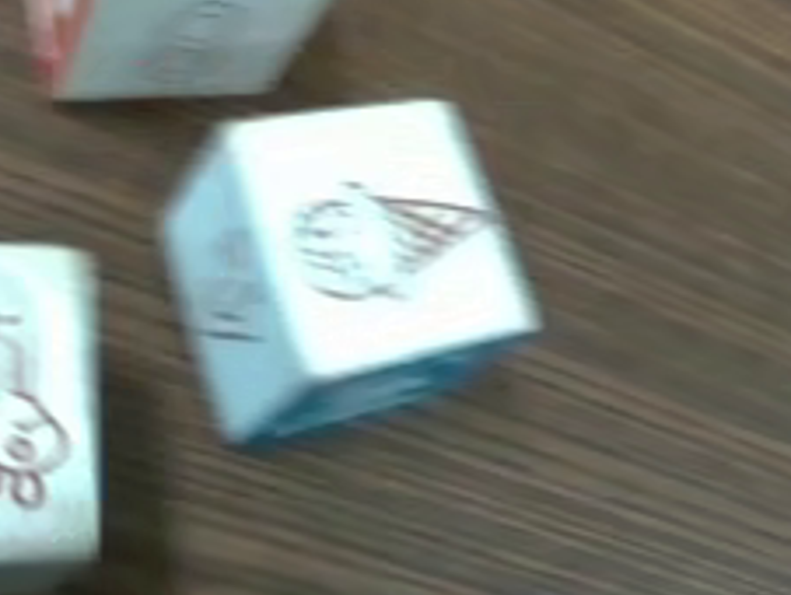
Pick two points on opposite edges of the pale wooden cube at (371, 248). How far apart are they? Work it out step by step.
Physical size ~ 4.1 cm
Opposite edges: (183, 305), (495, 211)
Size in pixels = sqrt((495 - 183)**2 + (305 - 211)**2) = 326 px
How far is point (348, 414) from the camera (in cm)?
14.6
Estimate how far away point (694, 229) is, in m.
0.196
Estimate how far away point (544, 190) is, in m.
0.185
